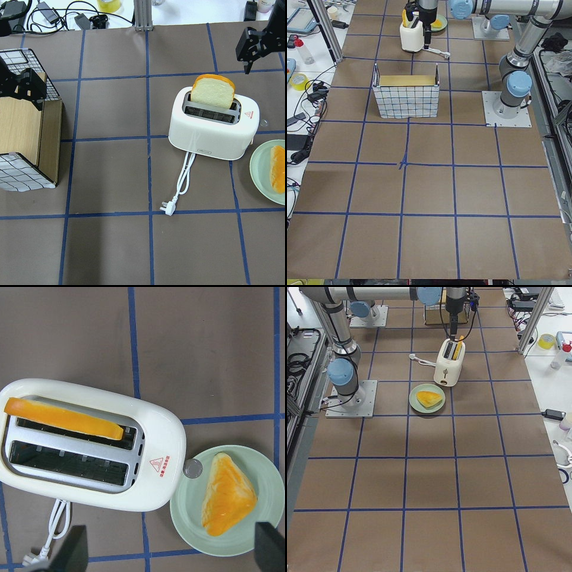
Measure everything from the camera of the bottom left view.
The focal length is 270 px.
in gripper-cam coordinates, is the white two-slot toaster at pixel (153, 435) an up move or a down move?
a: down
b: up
b
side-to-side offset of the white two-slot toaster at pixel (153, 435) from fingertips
left 0.7 cm
